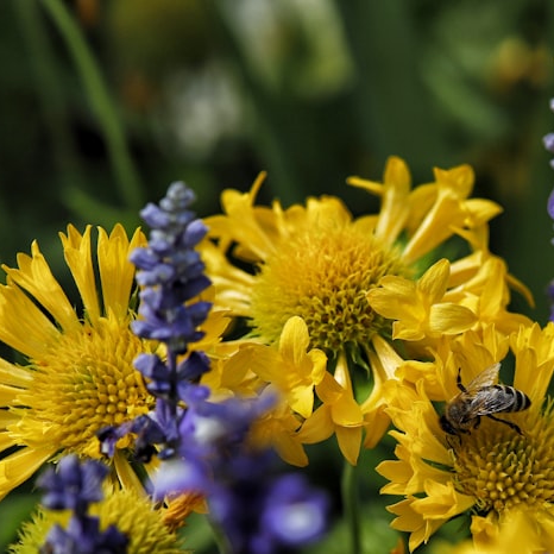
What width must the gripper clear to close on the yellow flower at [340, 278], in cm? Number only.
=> 4.6
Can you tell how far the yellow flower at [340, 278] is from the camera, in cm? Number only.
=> 32.2
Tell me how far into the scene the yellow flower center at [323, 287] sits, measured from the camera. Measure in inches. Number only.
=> 12.6
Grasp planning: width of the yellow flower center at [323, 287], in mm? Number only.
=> 25
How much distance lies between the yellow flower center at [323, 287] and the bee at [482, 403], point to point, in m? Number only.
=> 0.045
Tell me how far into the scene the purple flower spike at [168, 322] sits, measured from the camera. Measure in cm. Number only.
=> 26.1
